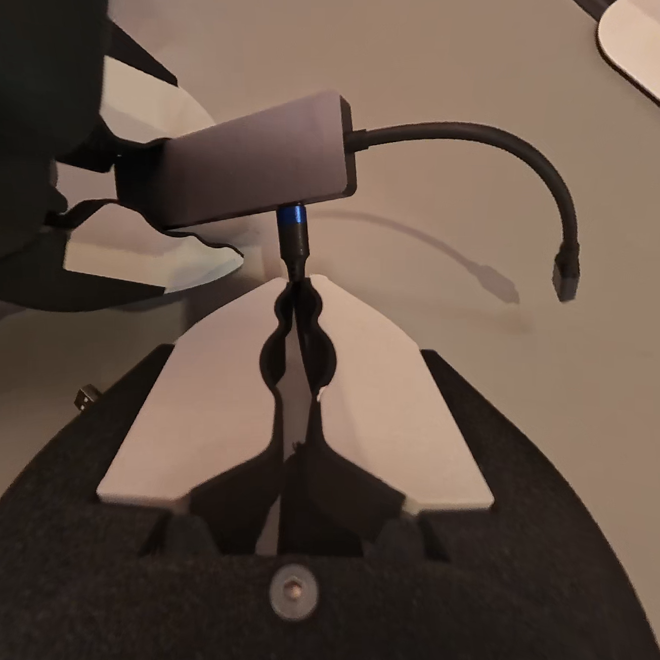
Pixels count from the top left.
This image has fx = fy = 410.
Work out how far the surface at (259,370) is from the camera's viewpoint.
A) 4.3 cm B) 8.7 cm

B) 8.7 cm

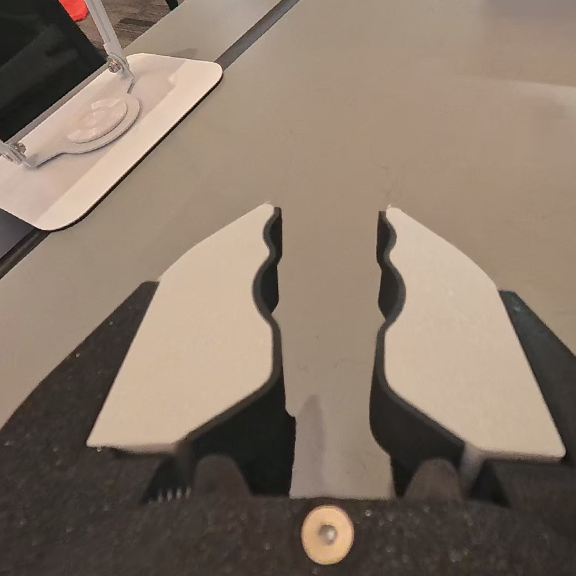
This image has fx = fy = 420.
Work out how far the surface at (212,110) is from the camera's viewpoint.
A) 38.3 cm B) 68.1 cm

A) 38.3 cm

